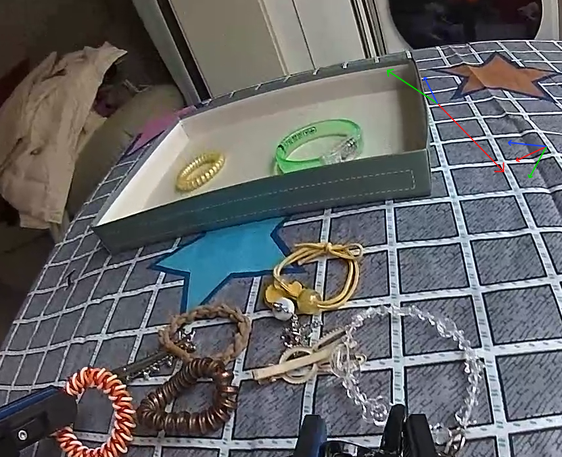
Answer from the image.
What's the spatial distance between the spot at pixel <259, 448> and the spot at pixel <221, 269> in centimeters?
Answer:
13.6
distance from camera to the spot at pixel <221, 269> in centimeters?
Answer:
27.7
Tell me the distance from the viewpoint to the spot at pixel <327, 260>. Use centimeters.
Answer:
24.3
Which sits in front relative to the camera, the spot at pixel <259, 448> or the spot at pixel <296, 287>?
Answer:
spot at pixel <259, 448>
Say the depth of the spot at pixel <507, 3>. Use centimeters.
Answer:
101.2
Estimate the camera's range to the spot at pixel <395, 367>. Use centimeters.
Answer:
17.3
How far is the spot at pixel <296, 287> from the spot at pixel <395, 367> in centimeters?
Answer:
7.7
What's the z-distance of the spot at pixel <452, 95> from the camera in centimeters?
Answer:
36.9
